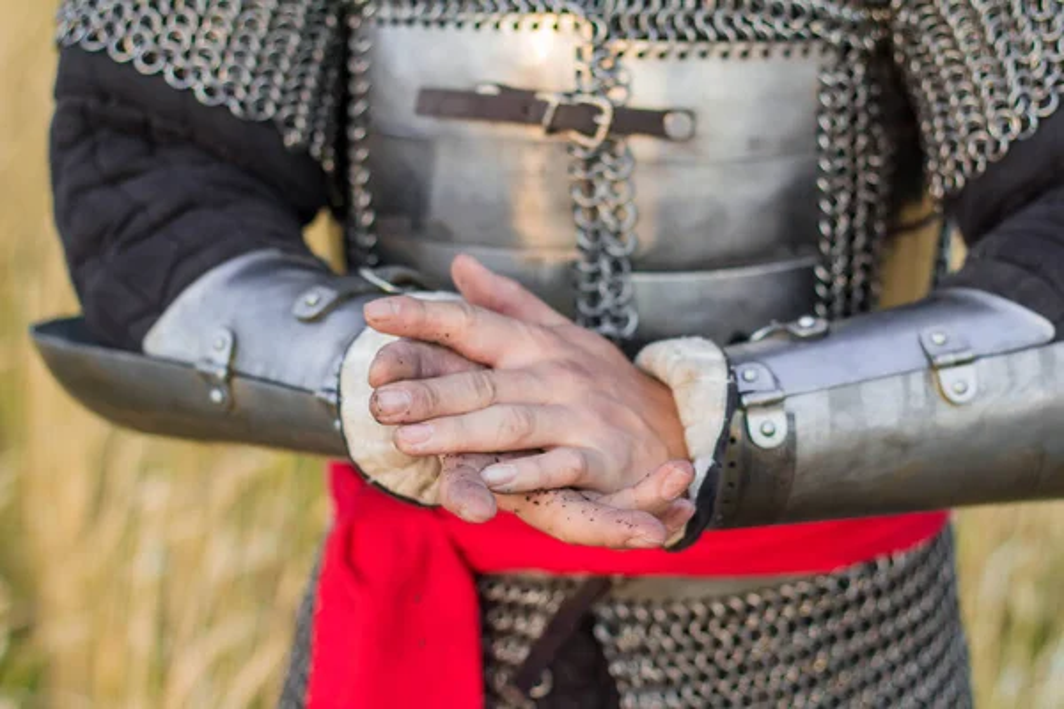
- Estimate how far from the lens the steel vambrace at (229, 357) is. [feet] Digits only.
= 4.2
- Estimate how far from the lens the black padded gambeson sleeve at (164, 190) is. [feet] Digits only.
= 4.3
- Estimate how far from the lens the buckle on vambrace at (353, 289) is. [feet] Digits only.
= 4.1
